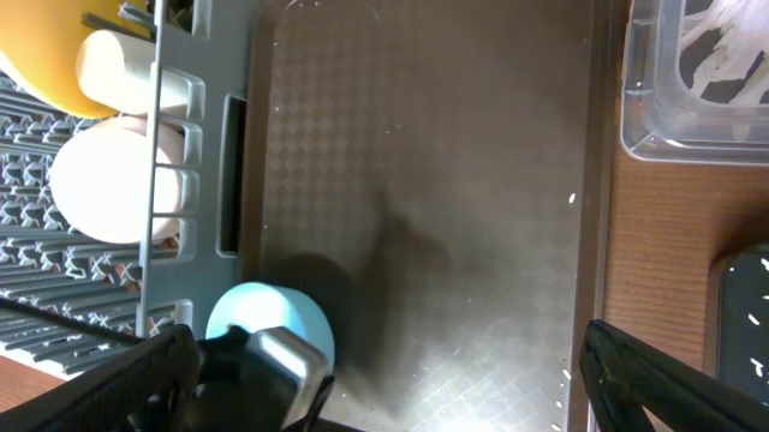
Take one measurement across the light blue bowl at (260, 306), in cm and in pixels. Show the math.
True span ≈ 10.5 cm
Opposite edges: (216, 304), (331, 336)
Span in pixels = sqrt((331 - 216)^2 + (336 - 304)^2) = 119 px
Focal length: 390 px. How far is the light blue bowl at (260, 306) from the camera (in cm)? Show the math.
Distance from the camera = focal length * true span / span in pixels = 390 * 10.5 / 119 = 34.4 cm
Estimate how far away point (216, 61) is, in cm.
34.1
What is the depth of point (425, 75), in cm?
30.9
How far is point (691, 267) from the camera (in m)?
0.237
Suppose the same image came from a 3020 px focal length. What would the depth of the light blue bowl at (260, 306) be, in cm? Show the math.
Distance from the camera = focal length * true span / span in pixels = 3020 * 10.5 / 119 = 266.5 cm
